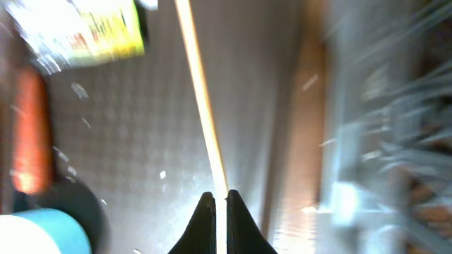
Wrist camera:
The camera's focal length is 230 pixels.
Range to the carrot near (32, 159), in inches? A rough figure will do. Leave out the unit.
10
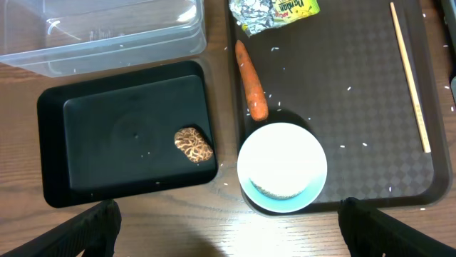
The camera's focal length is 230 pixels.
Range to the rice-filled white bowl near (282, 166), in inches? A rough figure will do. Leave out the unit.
14
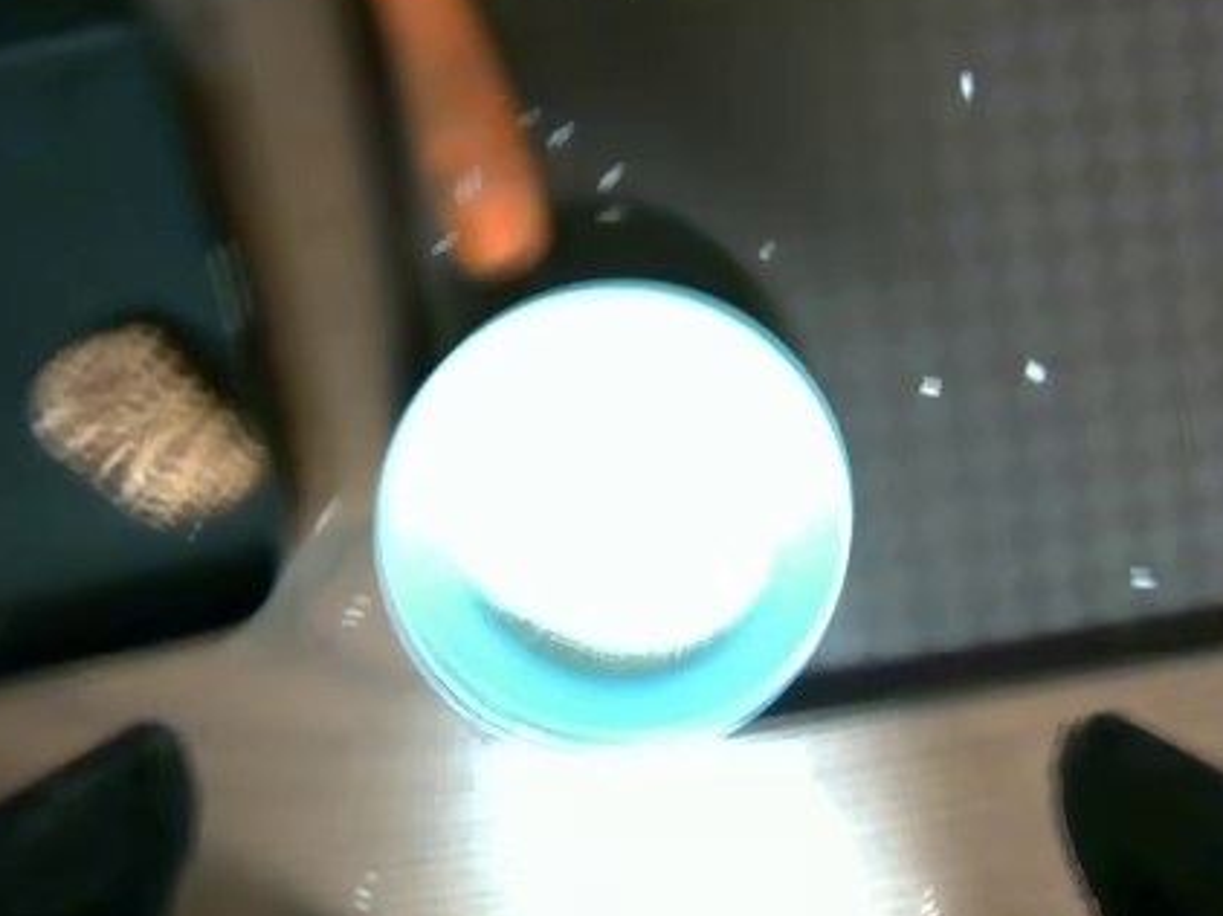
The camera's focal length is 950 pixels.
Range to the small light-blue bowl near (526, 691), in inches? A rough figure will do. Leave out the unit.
10
